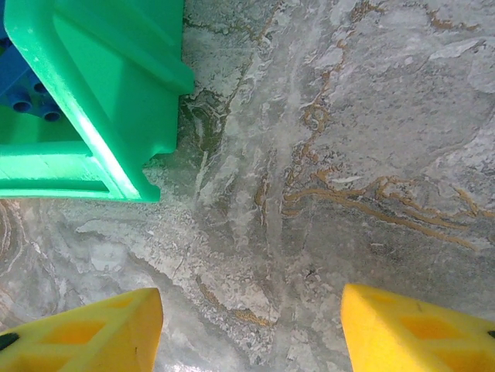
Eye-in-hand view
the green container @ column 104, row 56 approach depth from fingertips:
32 millimeters.
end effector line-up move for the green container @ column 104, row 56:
Left 46 millimeters, then up 69 millimeters.
